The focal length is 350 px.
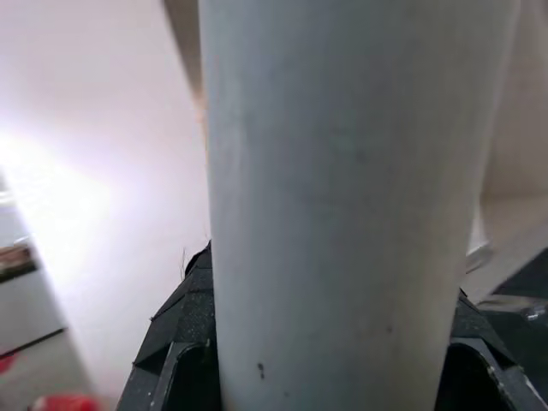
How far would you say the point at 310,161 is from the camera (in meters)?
0.051

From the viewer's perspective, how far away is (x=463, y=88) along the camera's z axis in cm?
5.0

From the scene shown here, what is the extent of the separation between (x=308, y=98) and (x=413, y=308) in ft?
0.126

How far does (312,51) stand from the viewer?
1.86 inches

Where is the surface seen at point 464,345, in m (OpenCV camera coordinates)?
(0.036, 0.027, 0.064)

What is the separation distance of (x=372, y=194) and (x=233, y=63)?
0.095 ft

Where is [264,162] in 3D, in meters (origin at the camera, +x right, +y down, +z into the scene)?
(-0.001, -0.006, 0.053)

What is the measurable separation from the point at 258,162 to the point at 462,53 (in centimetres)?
3.3

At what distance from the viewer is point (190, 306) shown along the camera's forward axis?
6.6 centimetres

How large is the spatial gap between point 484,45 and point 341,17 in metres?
0.021

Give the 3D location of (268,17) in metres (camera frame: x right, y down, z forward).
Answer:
(-0.001, -0.026, 0.048)

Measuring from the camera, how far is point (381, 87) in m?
0.047

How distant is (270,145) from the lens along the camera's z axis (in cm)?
5.2

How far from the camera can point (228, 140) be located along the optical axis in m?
0.056

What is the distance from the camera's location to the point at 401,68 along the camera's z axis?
47 millimetres

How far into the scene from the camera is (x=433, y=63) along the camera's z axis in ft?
0.157
